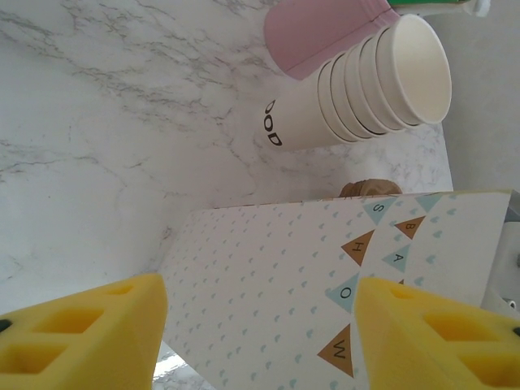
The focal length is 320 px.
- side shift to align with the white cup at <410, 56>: 4.4 in to the right
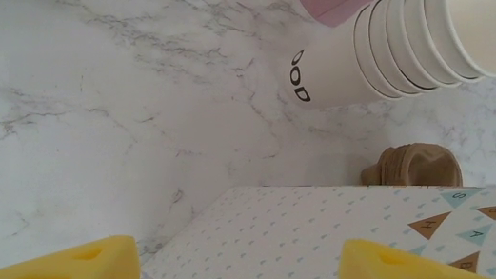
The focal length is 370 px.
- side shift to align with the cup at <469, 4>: 5.9 in to the right
